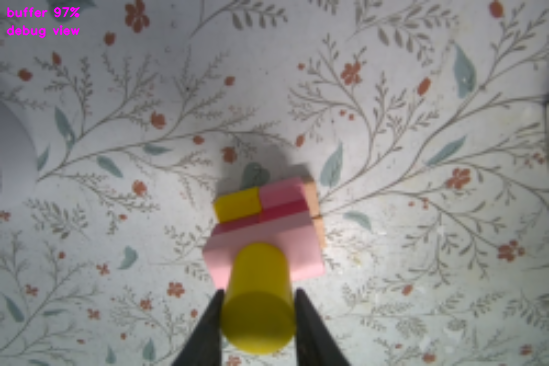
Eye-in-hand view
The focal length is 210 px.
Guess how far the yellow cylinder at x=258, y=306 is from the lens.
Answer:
8 centimeters.
